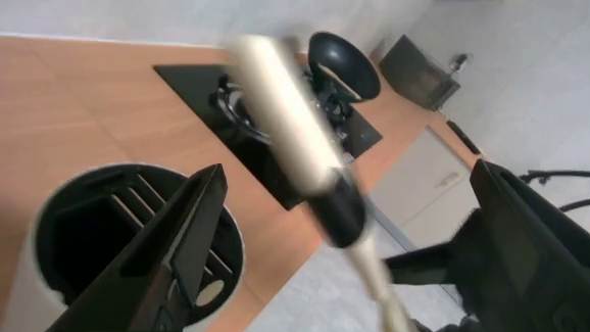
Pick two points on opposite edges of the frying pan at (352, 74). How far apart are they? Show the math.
Real size ≈ 25.5 cm
Opposite edges: (308, 53), (379, 88)
Size in pixels = √((379 − 308)² + (88 − 53)²) = 79 px
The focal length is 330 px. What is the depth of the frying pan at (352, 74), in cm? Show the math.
Distance = focal length × real size ÷ size in pixels = 330 × 25.5 ÷ 79 = 106.5 cm
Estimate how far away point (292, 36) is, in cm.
106.7
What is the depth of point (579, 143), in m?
1.620
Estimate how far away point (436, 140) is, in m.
1.681
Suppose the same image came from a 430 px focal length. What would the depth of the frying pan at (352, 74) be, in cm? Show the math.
Distance = focal length × real size ÷ size in pixels = 430 × 25.5 ÷ 79 = 138.8 cm
